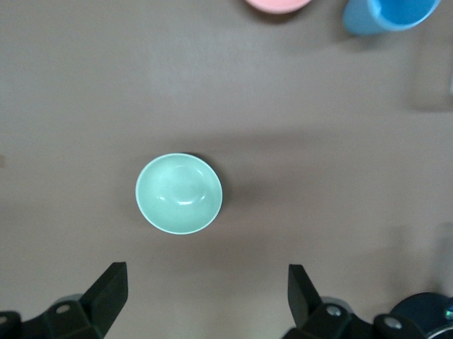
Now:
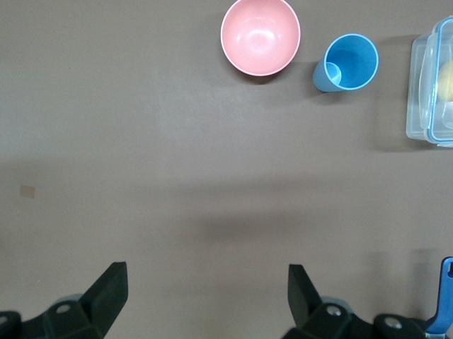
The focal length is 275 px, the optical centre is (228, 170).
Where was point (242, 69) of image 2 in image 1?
[254, 4]
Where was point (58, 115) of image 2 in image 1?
[22, 65]
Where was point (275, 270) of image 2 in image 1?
[286, 245]
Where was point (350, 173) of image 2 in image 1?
[378, 137]
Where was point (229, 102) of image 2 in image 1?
[237, 49]
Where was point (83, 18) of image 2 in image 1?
out of view
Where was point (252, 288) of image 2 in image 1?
[260, 264]
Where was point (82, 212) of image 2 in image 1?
[64, 184]
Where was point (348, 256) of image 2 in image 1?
[368, 230]
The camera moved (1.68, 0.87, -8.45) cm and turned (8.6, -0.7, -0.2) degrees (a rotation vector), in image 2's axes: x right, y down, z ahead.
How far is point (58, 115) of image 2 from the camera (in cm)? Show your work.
In image 1: (22, 65)
Lens distortion: small
With the camera's turn undone = (22, 65) rotated by (-8.6, 0.7, 0.2) degrees = (36, 110)
Shift in x = 36 − 58 = -22 px
Pixels from centre = 36 − 228 = -192 px
Depth = (focal length × move right − pixels from centre × move ahead) / shift = (275 × 1.68 − (-192) × (-8.45)) / (-22) = (462 − 1622.4) / (-22) = -1160.4 / (-22) = 52.7 cm
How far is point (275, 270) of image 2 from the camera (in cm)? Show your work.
In image 1: (286, 245)
Lens distortion: small
With the camera's turn undone = (286, 245) rotated by (-8.6, 0.7, 0.2) degrees = (292, 292)
Shift in y = 292 − 270 = 22 px
Pixels from centre = 292 − 170 = 122 px
Depth = (focal length × move down − pixels from centre × move ahead) / shift = (275 × 0.87 − 122 × (-8.45)) / 22 = (239.25 − (-1030.9)) / 22 = 1270.15 / 22 = 57.7 cm
